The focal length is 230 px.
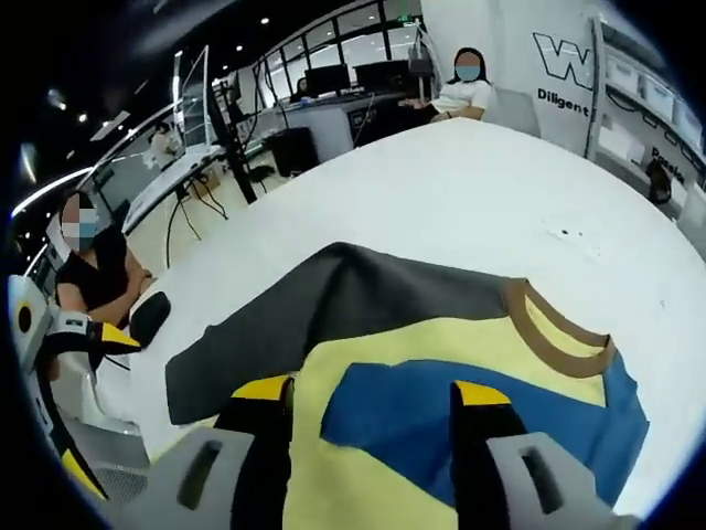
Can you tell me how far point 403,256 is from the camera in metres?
0.246

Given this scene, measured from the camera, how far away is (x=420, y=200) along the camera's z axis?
31.6cm

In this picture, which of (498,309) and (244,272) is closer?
(498,309)

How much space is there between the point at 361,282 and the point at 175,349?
24.3cm

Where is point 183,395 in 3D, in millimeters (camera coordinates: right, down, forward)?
(-189, 123, 161)

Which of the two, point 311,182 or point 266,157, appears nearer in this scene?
point 311,182

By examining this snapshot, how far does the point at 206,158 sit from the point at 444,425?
1.723 ft

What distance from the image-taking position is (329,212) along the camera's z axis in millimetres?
326

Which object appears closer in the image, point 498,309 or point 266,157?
point 498,309

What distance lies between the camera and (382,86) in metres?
2.222

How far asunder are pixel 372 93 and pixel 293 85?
10.963 feet

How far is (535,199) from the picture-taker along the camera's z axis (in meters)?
0.292

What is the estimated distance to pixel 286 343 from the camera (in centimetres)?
18.4

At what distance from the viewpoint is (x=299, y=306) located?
0.685 feet

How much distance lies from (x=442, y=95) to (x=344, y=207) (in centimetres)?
153.9

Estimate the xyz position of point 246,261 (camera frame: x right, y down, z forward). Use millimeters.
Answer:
(-161, -20, 284)

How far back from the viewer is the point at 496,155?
0.420m

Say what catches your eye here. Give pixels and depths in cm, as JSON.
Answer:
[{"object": "blue fabric", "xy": [442, 432], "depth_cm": 12.6}, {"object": "brown collar", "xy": [557, 330], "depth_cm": 15.3}, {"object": "yellow fabric", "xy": [442, 343], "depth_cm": 16.9}]
